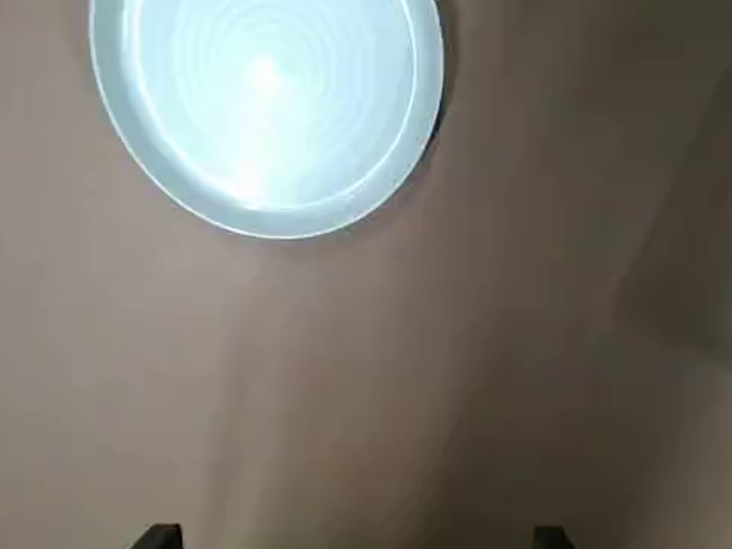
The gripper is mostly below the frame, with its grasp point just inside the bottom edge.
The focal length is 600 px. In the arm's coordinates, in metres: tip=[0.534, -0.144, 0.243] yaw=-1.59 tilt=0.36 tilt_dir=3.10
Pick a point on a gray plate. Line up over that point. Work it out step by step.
Gray plate: at (268, 88)
Spot straight below the gripper: (388, 240)
Error right in the picture: about -0.066 m
Error up in the picture: about 0.090 m
Picture right, in the arm's axes = (cos(yaw), sin(yaw)) = (cos(-1.59), sin(-1.59)) = (-0.019, -1.000)
Picture up, in the arm's axes = (-sin(yaw), cos(yaw)) = (1.000, -0.019)
Move = error right * picture right + error up * picture up = -0.066 * (-0.019, -1.000) + 0.090 * (1.000, -0.019) = (0.091, 0.064) m
Goal = tip + move = (0.534, -0.144) + (0.091, 0.064) = (0.625, -0.080) m
Distance to move = sqrt(0.091^2 + 0.064^2) = 0.111 m
Lined up before moving (within 0.02 m)? 0.111 >= 0.02, so no
